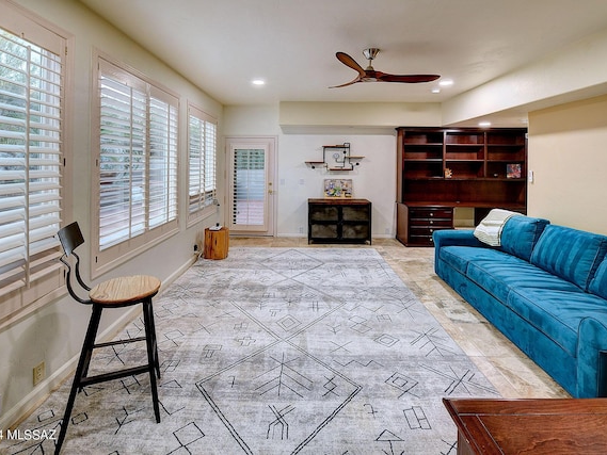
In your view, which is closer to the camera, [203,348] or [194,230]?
[203,348]

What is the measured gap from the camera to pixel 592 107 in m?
3.47

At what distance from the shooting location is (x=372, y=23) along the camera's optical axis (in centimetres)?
302

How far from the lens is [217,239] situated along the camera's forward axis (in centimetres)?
556

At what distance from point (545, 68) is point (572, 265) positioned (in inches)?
82.3

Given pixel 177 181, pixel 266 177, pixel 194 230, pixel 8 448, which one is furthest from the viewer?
pixel 266 177

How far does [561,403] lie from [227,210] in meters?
6.97

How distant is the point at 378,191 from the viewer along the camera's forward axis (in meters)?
7.50

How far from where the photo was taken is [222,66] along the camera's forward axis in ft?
14.4

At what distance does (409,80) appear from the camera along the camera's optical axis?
381cm

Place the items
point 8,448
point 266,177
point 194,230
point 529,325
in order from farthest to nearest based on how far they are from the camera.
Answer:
point 266,177 > point 194,230 > point 529,325 > point 8,448

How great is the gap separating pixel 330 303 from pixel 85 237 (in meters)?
2.35

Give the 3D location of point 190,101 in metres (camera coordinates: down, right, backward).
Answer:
(-1.81, -1.63, -5.17)

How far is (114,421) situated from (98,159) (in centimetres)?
191

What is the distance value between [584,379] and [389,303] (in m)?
1.94

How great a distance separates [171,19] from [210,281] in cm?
287

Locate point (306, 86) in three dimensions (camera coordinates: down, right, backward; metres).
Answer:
(-2.13, 0.05, -5.41)

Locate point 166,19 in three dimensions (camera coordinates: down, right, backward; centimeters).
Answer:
(-171, -112, -296)

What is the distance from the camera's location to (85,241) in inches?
106

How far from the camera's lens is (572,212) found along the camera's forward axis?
12.2 ft

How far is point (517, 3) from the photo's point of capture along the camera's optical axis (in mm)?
2596

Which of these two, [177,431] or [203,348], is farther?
[203,348]

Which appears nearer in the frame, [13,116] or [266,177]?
[13,116]
